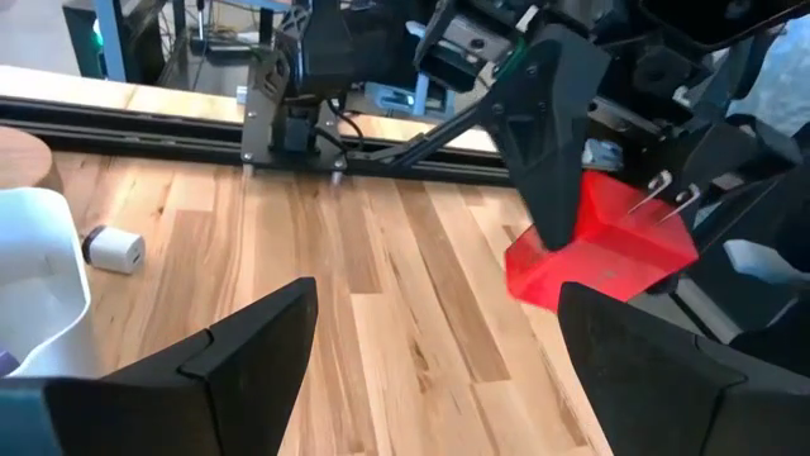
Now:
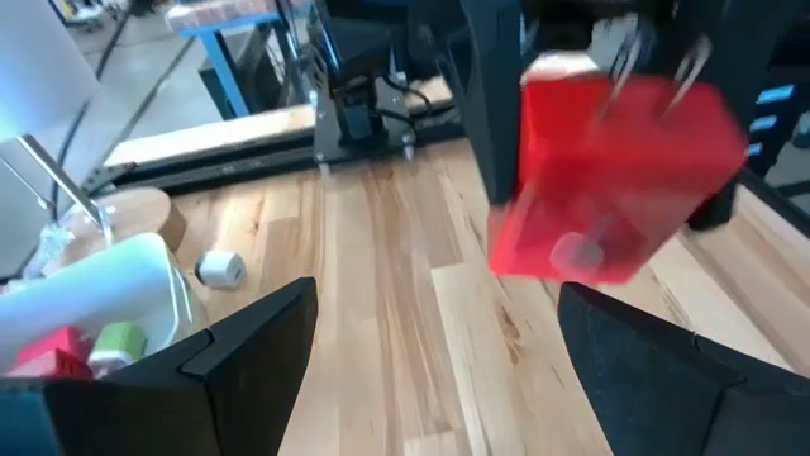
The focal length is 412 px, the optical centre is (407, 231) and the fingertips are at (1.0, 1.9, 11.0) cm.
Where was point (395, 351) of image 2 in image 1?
[312, 368]
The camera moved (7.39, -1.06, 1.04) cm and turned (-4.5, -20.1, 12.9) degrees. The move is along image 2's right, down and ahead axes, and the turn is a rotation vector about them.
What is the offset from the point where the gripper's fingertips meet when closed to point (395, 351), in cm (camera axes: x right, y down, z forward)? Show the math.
In image 1: (312, 368)
Lens distortion: small
Without the rotation = (312, 368) rotated by (4.5, 20.1, -12.9) degrees = (486, 333)
Parallax in x = 486 - 395 = 91 px
Pixels from centre = 486 - 407 = 79 px
Depth = (focal length * move right - pixels from centre * move ahead) / parallax = (412 * 7.39 - 79 * 1.04) / 91 = (3044.68 - 82.16) / 91 = 2962.52 / 91 = 32.6 cm
Right of the camera = (x - centre x) * depth / focal length = (395 - 407) * 32.6 / 412 = -0.9 cm
Down from the camera = (y - centre y) * depth / focal length = (351 - 231) * 32.6 / 412 = 9.5 cm
From the fingertips = (right, down, depth) - fingertips = (-0.9, 9.5, 32.6) - (1.0, 1.9, 11.0) = (-1.9, 7.6, 21.6) cm
If I closed now, would that point be between the fingertips? no
